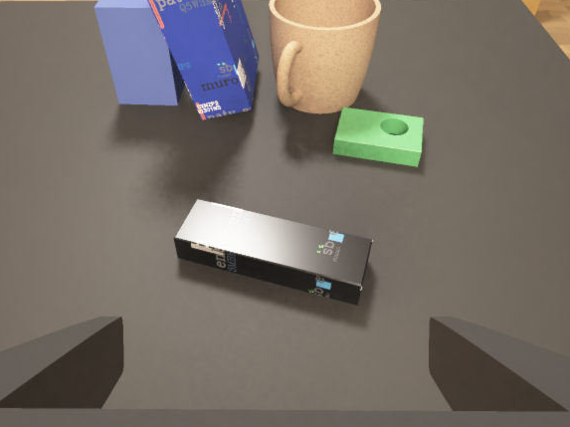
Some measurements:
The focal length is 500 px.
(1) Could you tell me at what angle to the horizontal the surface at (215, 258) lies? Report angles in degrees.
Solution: 90 degrees.
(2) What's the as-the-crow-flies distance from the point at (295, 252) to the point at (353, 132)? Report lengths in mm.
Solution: 136 mm.
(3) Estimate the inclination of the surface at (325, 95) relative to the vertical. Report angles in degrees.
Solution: 9 degrees.
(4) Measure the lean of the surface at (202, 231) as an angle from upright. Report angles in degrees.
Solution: 90 degrees.
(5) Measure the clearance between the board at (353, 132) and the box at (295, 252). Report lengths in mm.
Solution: 99 mm.
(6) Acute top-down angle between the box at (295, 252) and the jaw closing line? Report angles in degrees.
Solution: 18 degrees.
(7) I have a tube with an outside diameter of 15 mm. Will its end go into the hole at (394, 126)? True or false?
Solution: True.
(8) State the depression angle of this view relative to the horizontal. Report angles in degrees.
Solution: 47 degrees.
